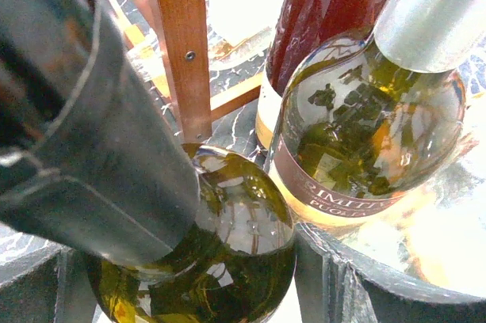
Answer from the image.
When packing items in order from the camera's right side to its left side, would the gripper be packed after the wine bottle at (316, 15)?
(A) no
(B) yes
B
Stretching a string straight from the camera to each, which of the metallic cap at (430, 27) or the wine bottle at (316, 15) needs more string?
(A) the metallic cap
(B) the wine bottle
B
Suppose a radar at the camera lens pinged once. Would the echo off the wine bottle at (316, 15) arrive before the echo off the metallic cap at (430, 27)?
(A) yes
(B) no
B
